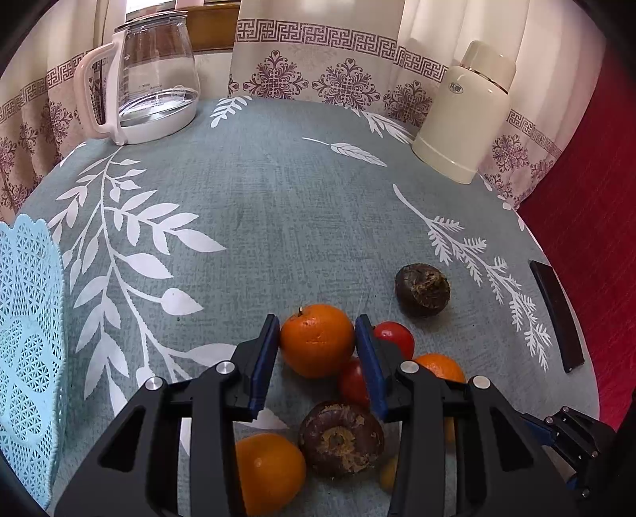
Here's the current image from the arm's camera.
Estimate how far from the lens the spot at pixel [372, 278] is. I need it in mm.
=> I'd estimate 177 mm.
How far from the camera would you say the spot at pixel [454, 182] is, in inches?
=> Approximately 12.9 in.
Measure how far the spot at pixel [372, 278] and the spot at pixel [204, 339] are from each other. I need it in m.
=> Best guess: 0.122 m.
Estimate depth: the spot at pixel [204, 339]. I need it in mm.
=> The spot at pixel [204, 339] sits about 125 mm away.
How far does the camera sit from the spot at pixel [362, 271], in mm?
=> Looks like 179 mm.
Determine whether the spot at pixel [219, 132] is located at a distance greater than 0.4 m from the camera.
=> no
